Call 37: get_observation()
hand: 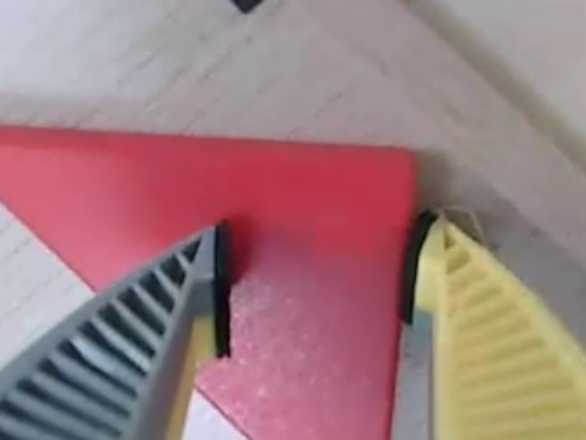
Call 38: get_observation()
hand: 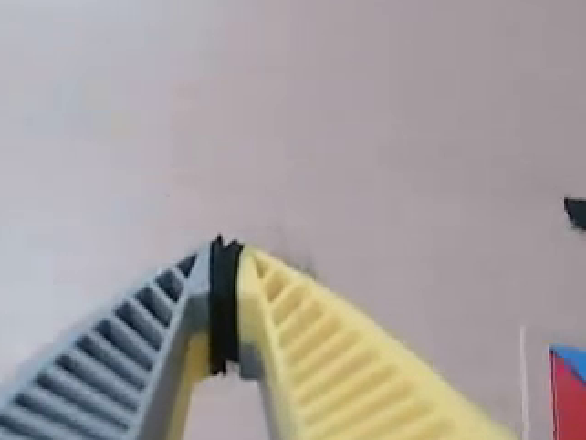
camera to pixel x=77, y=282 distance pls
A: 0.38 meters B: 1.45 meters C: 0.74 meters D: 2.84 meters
A
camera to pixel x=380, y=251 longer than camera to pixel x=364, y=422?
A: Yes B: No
A
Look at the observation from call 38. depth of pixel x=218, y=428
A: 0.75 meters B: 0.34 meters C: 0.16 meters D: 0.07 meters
B
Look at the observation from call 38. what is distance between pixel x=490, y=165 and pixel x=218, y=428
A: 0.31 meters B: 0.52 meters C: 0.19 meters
C
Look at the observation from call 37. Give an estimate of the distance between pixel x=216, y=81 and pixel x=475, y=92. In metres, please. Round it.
0.04 meters
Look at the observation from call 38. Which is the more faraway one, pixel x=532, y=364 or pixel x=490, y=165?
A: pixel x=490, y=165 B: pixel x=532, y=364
A
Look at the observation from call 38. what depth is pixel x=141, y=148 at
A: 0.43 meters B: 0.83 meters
A
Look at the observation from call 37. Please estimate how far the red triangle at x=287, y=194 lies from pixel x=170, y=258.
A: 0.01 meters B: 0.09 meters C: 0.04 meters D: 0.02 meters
D
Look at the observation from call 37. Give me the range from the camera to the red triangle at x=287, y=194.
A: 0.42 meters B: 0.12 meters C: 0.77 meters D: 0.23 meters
B
